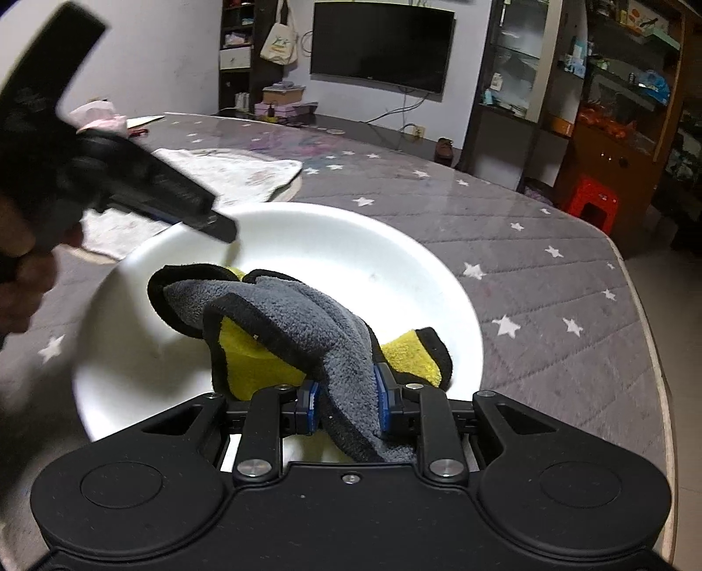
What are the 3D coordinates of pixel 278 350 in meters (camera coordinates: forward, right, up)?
(0.113, -0.025, -0.021)

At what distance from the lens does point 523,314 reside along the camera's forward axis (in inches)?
9.83

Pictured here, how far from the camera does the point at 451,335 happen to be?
17.3 centimetres

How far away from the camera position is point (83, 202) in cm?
11.5

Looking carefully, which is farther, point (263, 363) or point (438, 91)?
point (438, 91)

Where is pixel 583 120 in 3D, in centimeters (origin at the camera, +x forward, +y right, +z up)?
(151.1, 150.8, 110.7)

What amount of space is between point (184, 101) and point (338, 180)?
2417 mm

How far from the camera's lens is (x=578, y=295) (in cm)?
28.1

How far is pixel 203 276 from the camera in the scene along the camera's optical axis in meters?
0.141

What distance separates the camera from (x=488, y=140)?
6.023 feet

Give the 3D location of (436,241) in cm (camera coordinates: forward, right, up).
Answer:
(32.0, 8.6, 4.9)

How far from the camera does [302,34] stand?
1.968 m

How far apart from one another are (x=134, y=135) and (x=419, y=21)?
200.8 centimetres

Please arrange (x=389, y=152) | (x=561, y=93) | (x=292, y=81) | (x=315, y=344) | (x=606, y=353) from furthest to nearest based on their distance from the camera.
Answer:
(x=292, y=81) → (x=561, y=93) → (x=389, y=152) → (x=606, y=353) → (x=315, y=344)

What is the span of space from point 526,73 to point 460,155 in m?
0.688

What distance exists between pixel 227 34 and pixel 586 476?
2.997 m

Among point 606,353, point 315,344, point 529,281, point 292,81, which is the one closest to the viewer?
point 315,344

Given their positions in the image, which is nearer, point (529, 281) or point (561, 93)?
point (529, 281)

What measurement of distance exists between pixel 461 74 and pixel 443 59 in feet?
0.516

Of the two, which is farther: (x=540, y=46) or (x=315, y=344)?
(x=540, y=46)

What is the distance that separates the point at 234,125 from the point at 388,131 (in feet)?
5.909

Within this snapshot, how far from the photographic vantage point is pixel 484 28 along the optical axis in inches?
58.29

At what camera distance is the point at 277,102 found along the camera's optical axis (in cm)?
216.6
